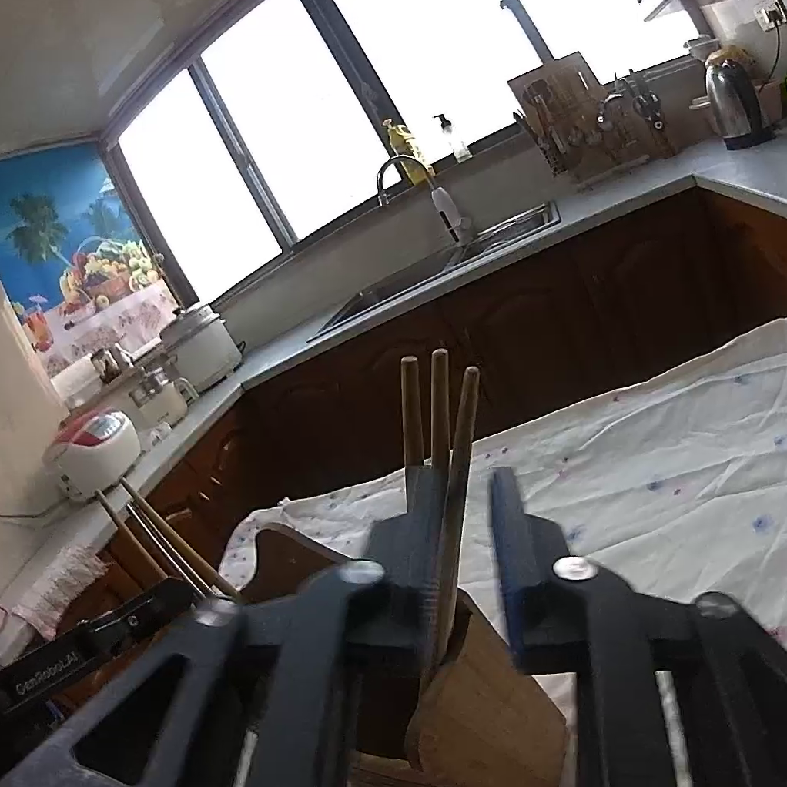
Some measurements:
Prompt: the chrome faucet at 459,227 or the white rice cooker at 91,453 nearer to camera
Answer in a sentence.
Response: Of the chrome faucet at 459,227 and the white rice cooker at 91,453, the lower depth value goes to the white rice cooker.

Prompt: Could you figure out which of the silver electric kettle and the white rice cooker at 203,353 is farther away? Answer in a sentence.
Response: Of the silver electric kettle and the white rice cooker at 203,353, the one farther from the camera is the white rice cooker.

